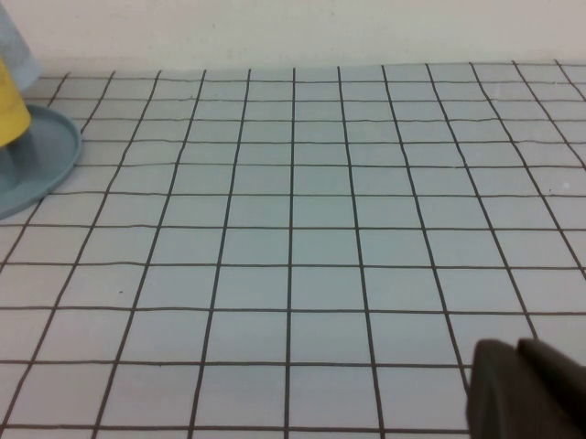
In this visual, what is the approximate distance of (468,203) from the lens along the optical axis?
15.31 inches

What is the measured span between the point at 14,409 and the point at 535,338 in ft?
0.882

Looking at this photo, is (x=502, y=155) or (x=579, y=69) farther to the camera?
(x=579, y=69)

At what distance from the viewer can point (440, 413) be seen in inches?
10.60

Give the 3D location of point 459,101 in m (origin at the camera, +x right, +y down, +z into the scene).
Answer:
(0.154, -0.112, 0.496)

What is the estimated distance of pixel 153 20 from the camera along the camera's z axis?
1.649 feet

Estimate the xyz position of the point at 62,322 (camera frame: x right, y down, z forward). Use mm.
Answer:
(-121, 52, 304)

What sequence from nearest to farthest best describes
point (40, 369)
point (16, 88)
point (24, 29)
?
point (40, 369)
point (16, 88)
point (24, 29)

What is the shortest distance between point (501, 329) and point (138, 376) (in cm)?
19.6

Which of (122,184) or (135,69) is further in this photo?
(135,69)

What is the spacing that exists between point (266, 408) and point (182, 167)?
0.207m

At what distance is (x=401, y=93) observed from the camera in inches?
19.89

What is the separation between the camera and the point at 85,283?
32.5 centimetres

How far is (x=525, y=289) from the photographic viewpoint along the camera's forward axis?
12.99 inches

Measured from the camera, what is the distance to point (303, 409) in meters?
0.269

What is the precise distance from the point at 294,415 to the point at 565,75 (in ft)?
1.466

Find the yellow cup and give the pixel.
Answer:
[10, 109]

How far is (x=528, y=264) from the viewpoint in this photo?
34.6 centimetres
